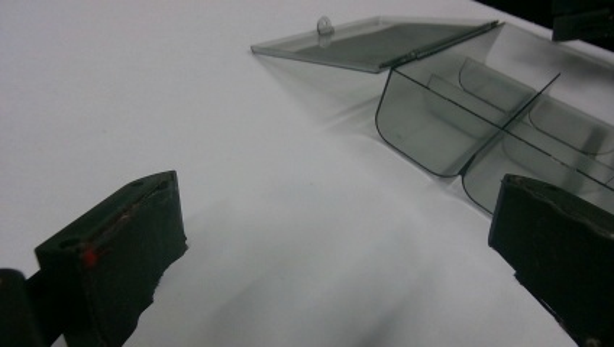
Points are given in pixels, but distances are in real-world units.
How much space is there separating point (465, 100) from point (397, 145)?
0.10 meters

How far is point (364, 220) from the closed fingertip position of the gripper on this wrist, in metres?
0.05

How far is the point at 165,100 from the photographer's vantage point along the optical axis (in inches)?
7.66

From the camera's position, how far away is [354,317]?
0.12 m

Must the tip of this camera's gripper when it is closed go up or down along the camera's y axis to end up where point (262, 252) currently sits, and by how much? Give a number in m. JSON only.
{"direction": "down", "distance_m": 0.026}

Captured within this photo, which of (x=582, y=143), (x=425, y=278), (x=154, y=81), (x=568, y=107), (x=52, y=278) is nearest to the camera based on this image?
(x=52, y=278)

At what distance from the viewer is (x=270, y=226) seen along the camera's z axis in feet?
0.47

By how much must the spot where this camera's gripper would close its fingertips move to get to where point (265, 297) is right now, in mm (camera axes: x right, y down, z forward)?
(-26, 40, 8)

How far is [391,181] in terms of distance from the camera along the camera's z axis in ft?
0.57

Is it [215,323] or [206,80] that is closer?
[215,323]

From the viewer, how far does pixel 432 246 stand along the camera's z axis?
148 millimetres

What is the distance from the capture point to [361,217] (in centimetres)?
15.5

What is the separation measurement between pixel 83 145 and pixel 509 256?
0.623 feet

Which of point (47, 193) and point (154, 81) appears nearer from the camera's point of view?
point (47, 193)

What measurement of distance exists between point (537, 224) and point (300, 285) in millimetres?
85

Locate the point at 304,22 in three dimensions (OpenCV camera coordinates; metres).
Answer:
(-0.002, -0.151, 0.311)

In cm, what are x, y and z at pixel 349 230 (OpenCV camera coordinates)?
(2.0, 2.7, 14.8)

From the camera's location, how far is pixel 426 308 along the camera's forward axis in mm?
127

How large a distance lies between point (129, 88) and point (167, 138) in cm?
5.5

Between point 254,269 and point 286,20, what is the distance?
259 millimetres

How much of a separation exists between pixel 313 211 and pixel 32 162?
0.449 feet

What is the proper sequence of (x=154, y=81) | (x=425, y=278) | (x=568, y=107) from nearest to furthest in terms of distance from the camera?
1. (x=425, y=278)
2. (x=154, y=81)
3. (x=568, y=107)

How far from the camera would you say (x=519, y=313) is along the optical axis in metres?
0.13

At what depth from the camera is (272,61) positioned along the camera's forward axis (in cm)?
24.8

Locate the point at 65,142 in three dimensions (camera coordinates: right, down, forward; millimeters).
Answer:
(-124, -16, 161)

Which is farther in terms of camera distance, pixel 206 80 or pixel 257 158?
pixel 206 80

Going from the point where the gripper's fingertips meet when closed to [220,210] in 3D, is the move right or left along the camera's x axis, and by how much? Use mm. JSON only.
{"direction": "left", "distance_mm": 50}
